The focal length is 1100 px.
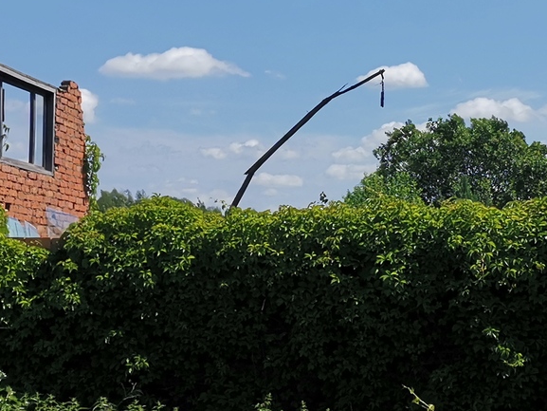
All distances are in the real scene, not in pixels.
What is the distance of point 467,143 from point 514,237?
34405 millimetres

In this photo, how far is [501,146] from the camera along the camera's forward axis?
43266 millimetres

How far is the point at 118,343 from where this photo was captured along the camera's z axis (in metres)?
11.5

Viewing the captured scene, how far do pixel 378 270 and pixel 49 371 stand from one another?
376cm

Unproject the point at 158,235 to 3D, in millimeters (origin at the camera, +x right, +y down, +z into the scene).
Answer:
(-1165, 313, 11499)

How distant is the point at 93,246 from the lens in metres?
11.7

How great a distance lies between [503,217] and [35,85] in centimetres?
930

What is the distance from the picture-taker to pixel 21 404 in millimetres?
9845

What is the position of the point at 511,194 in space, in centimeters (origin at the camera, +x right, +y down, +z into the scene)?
(934, -44, 4253)

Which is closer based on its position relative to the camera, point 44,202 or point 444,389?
point 444,389

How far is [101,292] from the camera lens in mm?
11547

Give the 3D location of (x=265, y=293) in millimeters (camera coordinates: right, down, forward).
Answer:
(-60, 873, 10955)

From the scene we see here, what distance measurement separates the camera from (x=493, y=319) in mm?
10043

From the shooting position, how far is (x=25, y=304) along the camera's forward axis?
38.9ft

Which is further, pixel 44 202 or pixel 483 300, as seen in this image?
pixel 44 202

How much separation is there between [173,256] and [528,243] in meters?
3.62

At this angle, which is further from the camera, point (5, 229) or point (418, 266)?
point (5, 229)

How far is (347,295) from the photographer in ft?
34.5

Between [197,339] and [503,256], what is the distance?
3.23 meters

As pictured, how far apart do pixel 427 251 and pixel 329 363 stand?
1.45 metres

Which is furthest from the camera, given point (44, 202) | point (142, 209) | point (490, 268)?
point (44, 202)

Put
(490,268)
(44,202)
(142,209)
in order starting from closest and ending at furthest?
(490,268) → (142,209) → (44,202)

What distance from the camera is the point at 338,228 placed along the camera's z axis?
421 inches
